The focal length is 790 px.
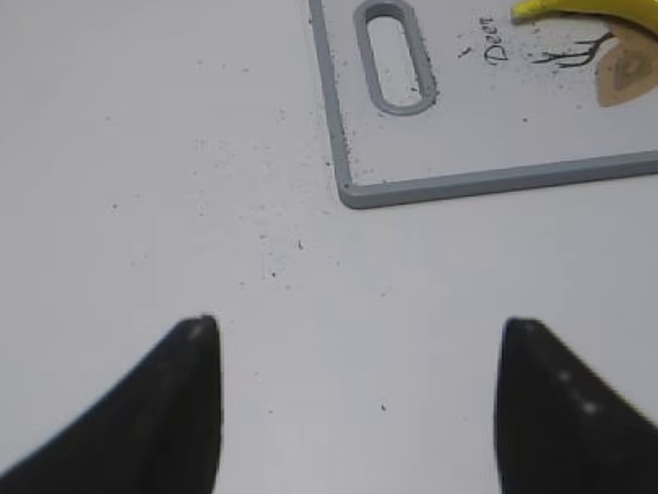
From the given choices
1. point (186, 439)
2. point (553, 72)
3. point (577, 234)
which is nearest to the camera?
point (186, 439)

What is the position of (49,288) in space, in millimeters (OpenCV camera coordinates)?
(-141, 20, 413)

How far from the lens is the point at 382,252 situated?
41.4cm

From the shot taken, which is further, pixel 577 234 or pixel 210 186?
pixel 210 186

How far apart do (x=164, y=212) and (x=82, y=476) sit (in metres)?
0.36

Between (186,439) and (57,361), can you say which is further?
(57,361)

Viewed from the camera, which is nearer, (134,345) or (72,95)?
(134,345)

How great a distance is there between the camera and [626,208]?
1.383 feet

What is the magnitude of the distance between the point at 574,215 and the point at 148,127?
250mm

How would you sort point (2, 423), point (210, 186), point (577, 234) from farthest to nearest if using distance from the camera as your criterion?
1. point (210, 186)
2. point (577, 234)
3. point (2, 423)

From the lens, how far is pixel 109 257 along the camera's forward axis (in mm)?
422

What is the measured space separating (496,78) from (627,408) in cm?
40.5

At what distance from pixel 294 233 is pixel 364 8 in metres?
0.18

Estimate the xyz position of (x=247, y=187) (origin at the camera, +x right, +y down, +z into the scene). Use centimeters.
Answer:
(-4.5, -3.3, 44.4)

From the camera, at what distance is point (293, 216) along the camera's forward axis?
43.1 cm

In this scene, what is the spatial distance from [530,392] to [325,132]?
1.222ft

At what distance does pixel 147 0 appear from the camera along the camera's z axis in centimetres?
54.3

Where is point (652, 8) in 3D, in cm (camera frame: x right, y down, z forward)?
(19.5, -14.4, 46.9)

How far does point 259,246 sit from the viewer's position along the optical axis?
421mm

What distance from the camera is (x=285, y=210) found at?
433 mm

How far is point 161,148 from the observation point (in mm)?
464

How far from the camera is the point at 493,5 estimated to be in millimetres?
515

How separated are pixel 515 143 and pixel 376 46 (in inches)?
4.66
